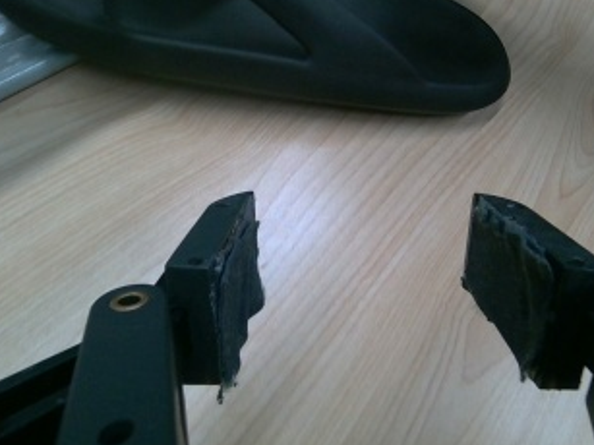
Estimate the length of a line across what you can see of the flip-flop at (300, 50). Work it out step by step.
Actual size ≈ 23.3 cm
Endpoints: (68, 50), (504, 50)
Apparent size = 504 − 68 = 436 px
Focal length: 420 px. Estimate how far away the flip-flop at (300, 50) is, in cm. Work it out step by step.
Depth = focal length × actual size ÷ apparent size = 420 × 23.3 ÷ 436 = 22.4 cm
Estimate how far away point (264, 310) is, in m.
0.169
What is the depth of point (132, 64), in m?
0.193
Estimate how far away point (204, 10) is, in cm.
20.3
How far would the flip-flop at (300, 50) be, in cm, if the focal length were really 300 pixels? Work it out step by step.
Depth = focal length × actual size ÷ apparent size = 300 × 23.3 ÷ 436 = 16.0 cm
